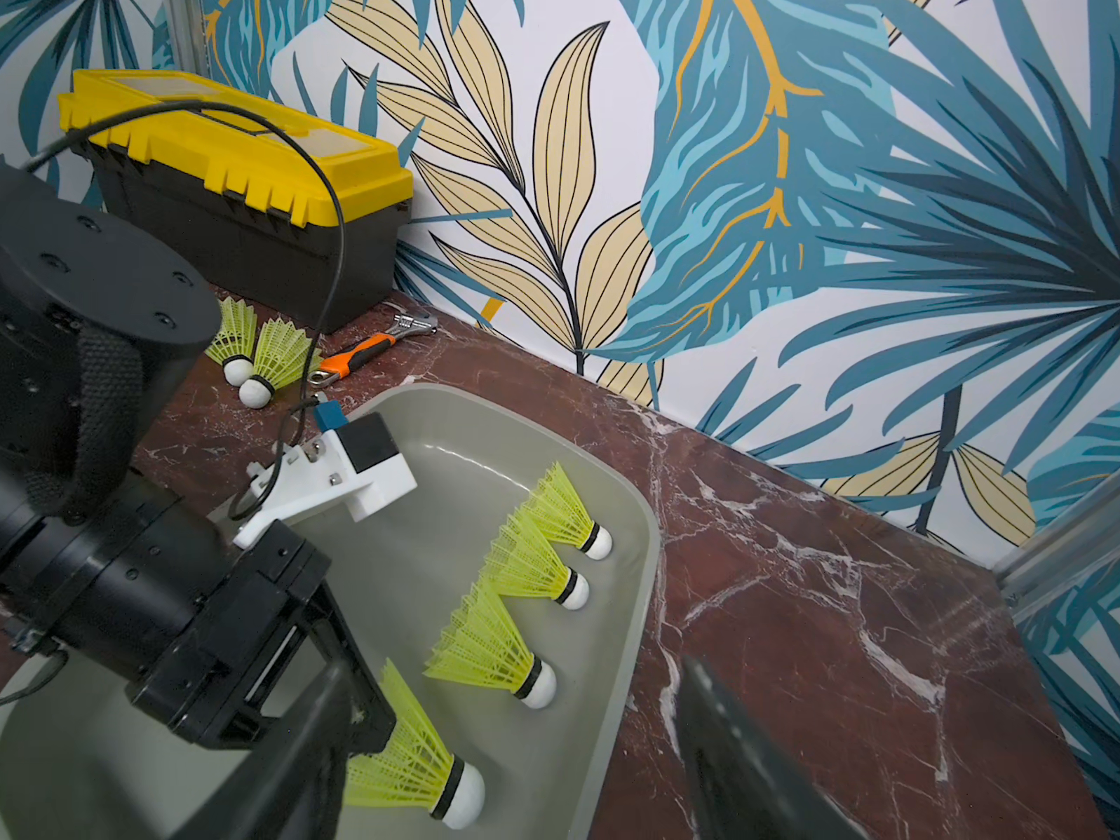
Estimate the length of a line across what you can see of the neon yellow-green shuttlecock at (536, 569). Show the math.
Physical span ≈ 4.4 cm
Edge pixels: (508, 595), (555, 552)
Span in pixels = √((555 - 508)² + (595 - 552)²) = 64 px
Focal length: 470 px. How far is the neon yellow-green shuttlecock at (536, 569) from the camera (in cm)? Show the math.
Distance = focal length · physical span / span in pixels = 470 · 4.4 / 64 = 32.3 cm
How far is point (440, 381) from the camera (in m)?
0.55
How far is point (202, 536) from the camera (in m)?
0.19
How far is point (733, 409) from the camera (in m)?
0.59
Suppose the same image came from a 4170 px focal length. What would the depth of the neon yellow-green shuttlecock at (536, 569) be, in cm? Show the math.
Distance = focal length · physical span / span in pixels = 4170 · 4.4 / 64 = 286.7 cm
